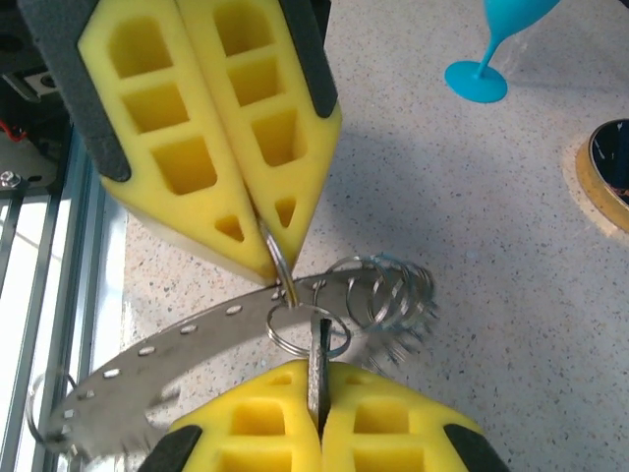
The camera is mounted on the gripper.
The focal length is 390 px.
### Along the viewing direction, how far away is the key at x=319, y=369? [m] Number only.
0.073

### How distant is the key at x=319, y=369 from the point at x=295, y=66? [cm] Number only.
6.1

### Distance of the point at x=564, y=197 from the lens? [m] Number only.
0.370

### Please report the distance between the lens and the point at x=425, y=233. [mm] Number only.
335

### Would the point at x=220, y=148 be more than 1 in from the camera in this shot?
yes

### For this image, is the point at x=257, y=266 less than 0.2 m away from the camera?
yes

